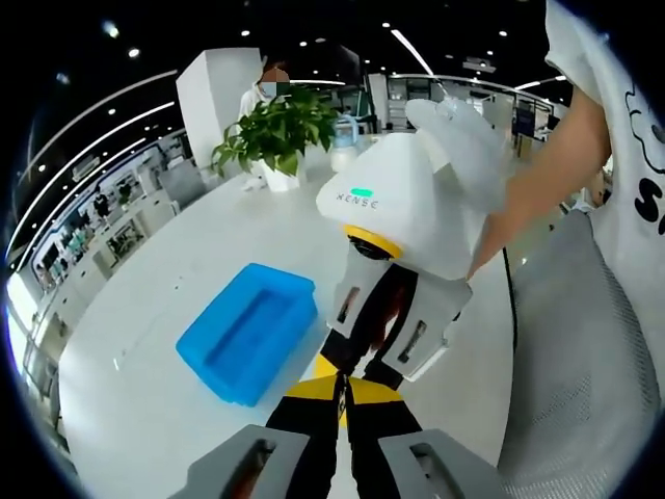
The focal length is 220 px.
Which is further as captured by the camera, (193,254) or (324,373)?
(193,254)

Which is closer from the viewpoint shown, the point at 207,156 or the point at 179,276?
the point at 179,276

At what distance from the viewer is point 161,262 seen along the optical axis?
47.6 centimetres

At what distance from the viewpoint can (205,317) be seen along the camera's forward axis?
9.59 inches

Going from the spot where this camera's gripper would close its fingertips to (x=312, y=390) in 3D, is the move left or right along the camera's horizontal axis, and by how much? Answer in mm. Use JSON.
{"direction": "left", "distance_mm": 19}

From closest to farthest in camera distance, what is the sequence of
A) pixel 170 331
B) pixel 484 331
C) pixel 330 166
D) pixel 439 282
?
1. pixel 439 282
2. pixel 484 331
3. pixel 170 331
4. pixel 330 166

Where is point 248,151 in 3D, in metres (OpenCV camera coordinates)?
(-0.265, -0.325, 0.503)

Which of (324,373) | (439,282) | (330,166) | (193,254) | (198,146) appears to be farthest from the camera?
(198,146)

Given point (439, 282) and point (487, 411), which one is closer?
point (439, 282)

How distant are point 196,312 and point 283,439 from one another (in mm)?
365

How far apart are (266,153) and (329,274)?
413 mm

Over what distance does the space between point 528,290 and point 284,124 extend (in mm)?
630

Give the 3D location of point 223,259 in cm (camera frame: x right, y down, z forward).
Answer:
(-26.2, -2.3, 42.7)

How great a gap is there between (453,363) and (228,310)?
297 mm

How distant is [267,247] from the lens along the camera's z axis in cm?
43.1

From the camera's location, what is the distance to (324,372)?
15.3 centimetres

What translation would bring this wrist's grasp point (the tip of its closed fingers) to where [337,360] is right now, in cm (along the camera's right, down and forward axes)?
(-0.9, 0.6, 3.3)

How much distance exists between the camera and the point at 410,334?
0.124m

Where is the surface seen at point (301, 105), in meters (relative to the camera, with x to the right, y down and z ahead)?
(-0.122, -0.458, 0.484)

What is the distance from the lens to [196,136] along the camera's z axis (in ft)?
6.100

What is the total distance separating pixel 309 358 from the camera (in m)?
0.247

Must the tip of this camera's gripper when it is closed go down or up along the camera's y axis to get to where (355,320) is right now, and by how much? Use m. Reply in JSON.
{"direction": "up", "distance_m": 0.024}

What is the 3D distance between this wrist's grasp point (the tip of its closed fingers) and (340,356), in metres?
0.033

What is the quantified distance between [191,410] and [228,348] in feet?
0.353

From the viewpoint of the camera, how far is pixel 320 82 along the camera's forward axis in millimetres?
3405

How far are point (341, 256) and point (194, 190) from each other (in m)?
2.038

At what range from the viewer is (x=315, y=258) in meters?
0.384
